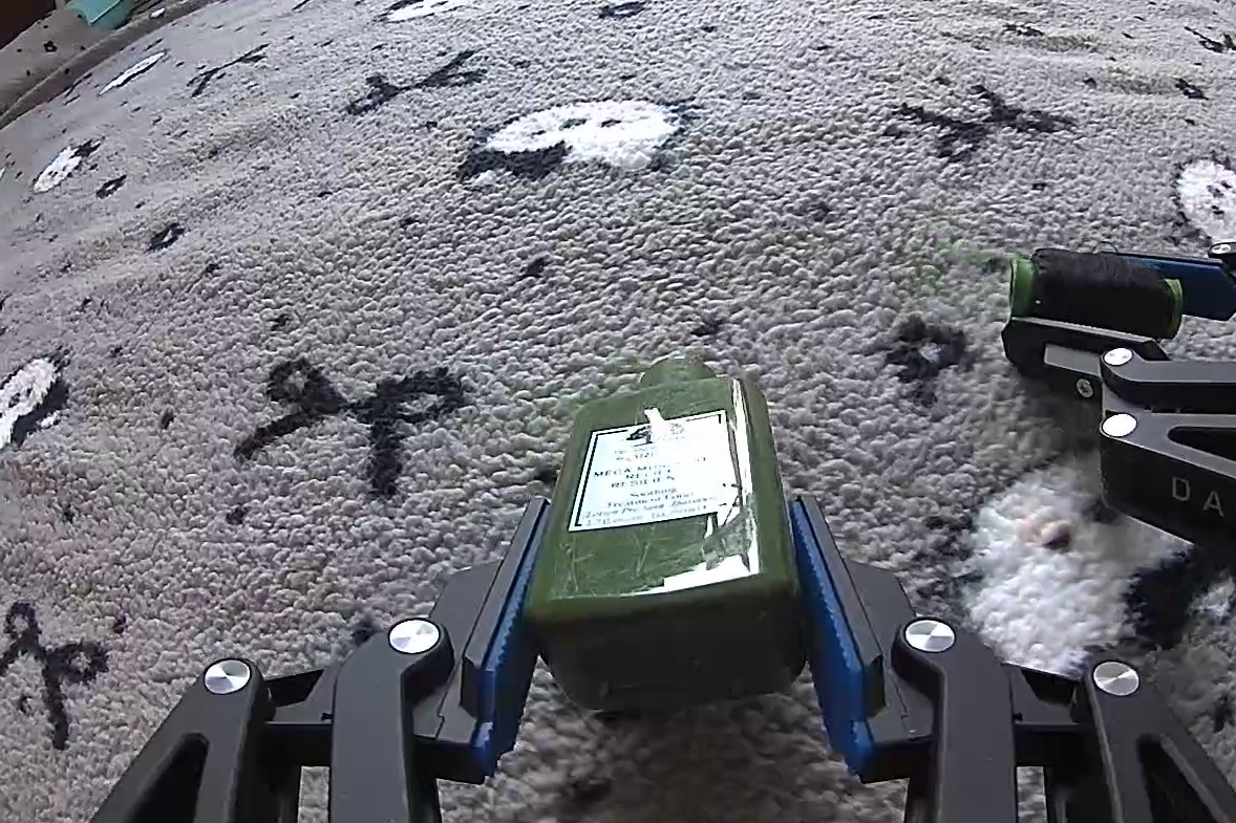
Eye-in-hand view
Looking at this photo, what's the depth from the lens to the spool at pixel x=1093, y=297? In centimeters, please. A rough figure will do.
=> 15 cm
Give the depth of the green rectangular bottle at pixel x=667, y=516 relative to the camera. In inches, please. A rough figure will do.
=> 4 in
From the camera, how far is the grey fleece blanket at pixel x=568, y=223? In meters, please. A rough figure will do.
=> 0.23 m
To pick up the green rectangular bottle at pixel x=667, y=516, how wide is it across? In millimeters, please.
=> 38 mm
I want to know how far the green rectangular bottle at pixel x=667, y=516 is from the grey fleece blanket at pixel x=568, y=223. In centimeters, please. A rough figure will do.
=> 15 cm
